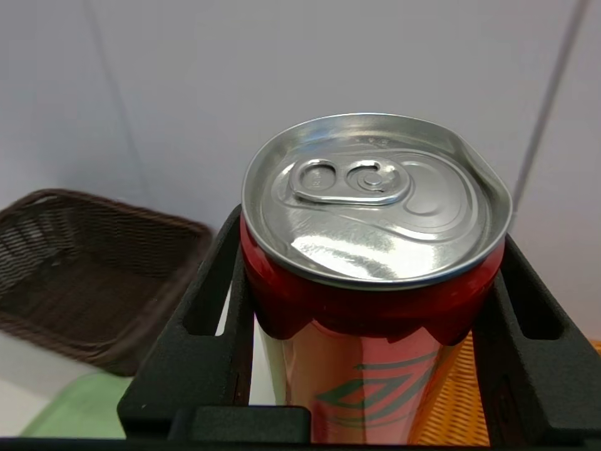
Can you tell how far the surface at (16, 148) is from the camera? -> 0.575 m
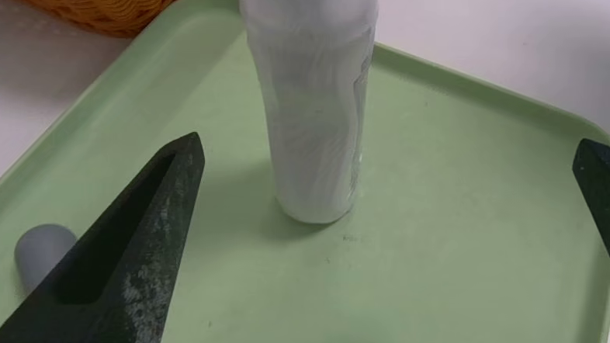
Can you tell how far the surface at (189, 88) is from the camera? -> 0.282 m
